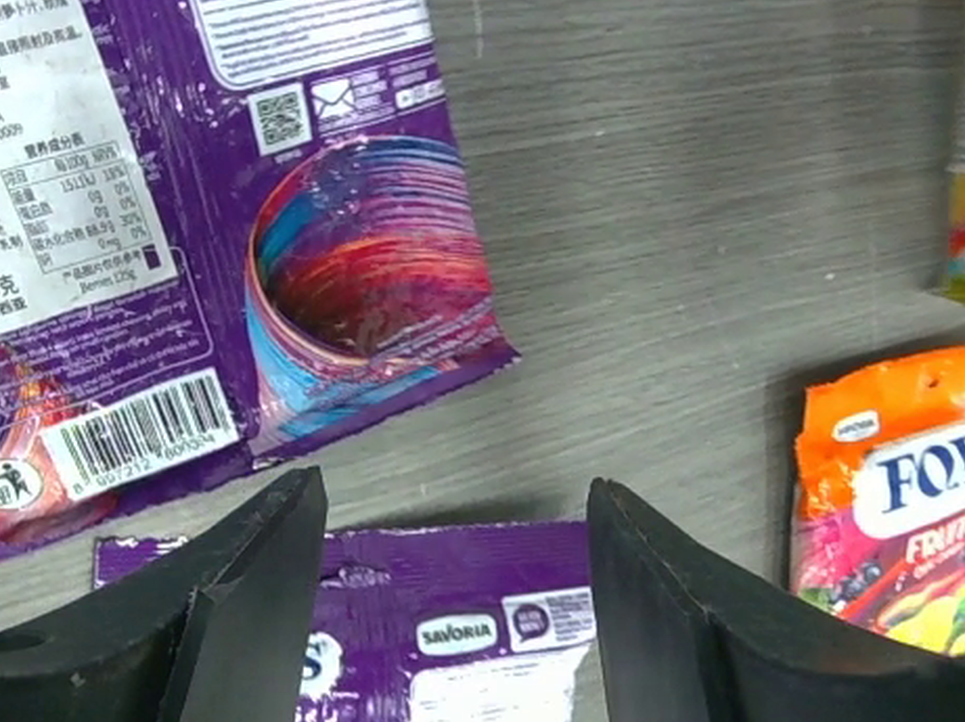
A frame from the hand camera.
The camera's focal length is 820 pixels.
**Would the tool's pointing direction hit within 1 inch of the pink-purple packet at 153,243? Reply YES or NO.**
NO

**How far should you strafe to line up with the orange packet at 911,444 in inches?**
right 6.6 inches

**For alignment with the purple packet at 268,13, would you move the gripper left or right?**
left

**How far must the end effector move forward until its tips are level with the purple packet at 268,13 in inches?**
about 2.9 inches

